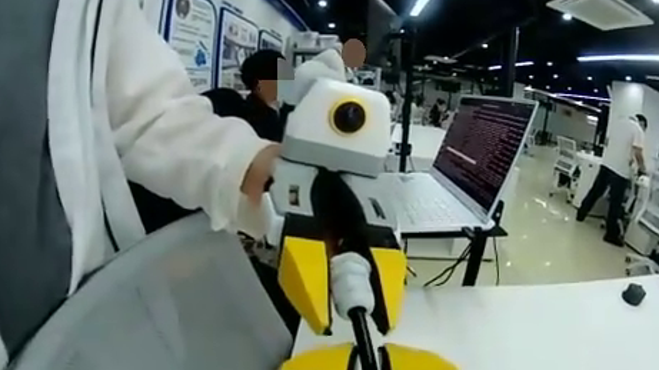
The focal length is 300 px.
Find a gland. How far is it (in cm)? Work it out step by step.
Pixel: (352, 283)
Endpoints: (330, 287), (370, 283)
Apparent size = √((370 - 330)² + (287 - 283)²) = 40 px
Physical size ≈ 1.8 cm
Depth = focal length · physical size / apparent size = 300 · 1.8 / 40 = 13.5 cm
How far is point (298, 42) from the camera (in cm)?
396.1
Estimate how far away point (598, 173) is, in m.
2.950
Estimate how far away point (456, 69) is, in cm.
425.5
